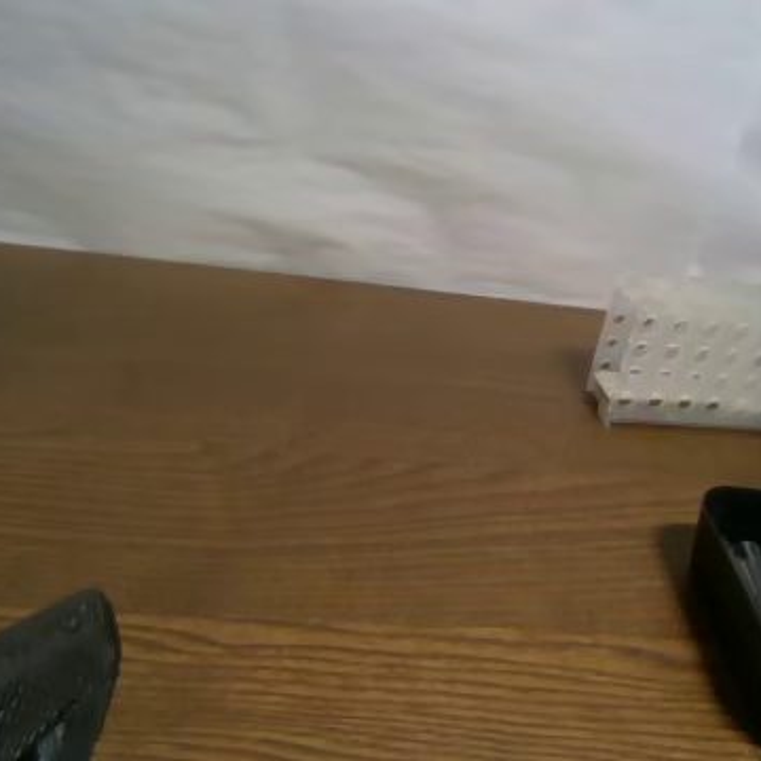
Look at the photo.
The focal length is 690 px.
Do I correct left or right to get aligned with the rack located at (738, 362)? Looks like right.
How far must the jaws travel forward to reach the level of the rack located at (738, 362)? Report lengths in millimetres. 366 mm in the pointing direction.
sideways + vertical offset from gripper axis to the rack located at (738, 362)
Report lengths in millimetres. Move the gripper 177 mm right and 123 mm down.
